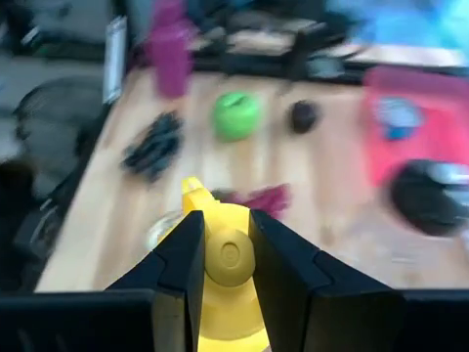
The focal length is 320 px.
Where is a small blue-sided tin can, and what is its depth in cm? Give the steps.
Pixel: (401, 117)
Edges: (378, 118), (422, 118)
Size in pixels = 422 - 378 = 44 px
Actual size ≈ 7.9 cm
Depth = focal length × actual size / size in pixels = 320 × 7.9 / 44 = 57.5 cm
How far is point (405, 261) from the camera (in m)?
0.433
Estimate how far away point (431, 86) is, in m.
0.613
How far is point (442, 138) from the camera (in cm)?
58.0
